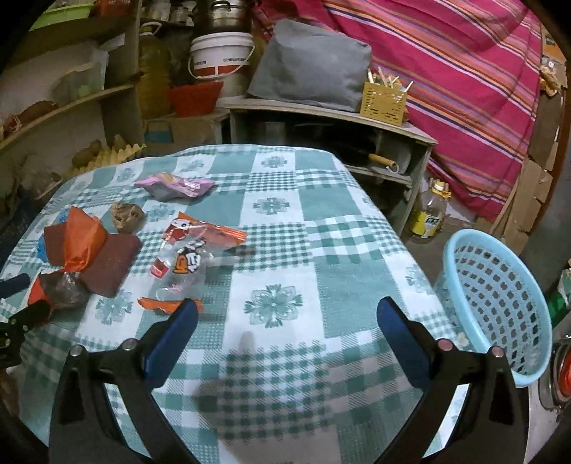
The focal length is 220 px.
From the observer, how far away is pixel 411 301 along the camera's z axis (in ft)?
0.59

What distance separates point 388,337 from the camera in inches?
3.56

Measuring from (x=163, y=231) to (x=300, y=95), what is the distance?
74.8 cm

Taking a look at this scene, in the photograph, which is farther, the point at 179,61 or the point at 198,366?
the point at 179,61

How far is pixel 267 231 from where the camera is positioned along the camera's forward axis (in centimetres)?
25.7

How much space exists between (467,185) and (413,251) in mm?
593

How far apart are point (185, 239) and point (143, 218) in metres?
0.13

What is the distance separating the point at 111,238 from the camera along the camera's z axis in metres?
0.21

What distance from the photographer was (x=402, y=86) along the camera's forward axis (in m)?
0.59

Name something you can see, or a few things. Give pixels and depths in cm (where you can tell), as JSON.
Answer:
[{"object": "clear bag", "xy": [193, 250]}, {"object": "bottle", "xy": [430, 211], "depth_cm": 93.7}, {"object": "light blue perforated basket", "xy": [496, 303]}, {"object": "low shelf", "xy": [332, 114], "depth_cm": 64.0}, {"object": "orange scrap", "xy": [164, 303], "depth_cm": 15.5}, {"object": "grey cushion", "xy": [311, 68], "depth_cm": 63.0}]

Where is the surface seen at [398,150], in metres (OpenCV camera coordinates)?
(0.441, -0.329, 0.736)

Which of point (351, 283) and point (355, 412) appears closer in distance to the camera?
point (355, 412)

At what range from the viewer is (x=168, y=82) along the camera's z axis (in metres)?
0.73

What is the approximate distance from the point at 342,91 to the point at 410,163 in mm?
379

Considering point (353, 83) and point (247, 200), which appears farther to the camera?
point (353, 83)

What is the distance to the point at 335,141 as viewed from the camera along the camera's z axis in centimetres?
85.5

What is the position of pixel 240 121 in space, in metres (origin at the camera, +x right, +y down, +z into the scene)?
(-0.178, -0.441, 0.766)

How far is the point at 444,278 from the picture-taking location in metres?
0.19
